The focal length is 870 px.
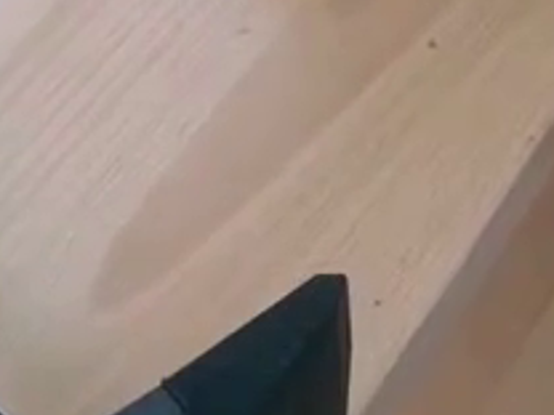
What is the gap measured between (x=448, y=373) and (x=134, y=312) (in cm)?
15.5

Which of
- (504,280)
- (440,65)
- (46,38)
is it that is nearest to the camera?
(440,65)

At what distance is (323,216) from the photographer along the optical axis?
18.6 centimetres

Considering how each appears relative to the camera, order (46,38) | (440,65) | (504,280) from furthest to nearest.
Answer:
(504,280) → (46,38) → (440,65)

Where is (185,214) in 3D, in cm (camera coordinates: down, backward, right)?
(0.1, -20.6, -2.0)

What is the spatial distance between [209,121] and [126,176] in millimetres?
25

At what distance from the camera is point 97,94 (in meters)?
0.24

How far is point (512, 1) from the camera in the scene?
0.19m

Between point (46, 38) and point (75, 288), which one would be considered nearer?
point (75, 288)

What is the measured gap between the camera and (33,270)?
221 millimetres

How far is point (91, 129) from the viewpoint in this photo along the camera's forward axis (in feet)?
0.78

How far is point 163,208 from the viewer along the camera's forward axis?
0.21 metres

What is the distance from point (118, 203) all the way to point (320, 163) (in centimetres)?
5.4

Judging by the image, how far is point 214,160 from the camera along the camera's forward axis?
210 millimetres

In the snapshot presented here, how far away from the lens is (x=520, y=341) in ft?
1.01

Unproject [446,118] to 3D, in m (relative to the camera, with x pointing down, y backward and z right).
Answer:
(-0.019, -0.183, 0.037)

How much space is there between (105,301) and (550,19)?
118 mm

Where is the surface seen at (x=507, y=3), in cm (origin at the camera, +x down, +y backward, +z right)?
(-4.7, -19.0, 5.3)

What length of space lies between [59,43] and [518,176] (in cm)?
15.1

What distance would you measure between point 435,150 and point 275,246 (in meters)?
0.04

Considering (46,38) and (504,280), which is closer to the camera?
(46,38)

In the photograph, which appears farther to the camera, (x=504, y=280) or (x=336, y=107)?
(x=504, y=280)

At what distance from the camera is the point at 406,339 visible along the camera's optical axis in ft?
0.53
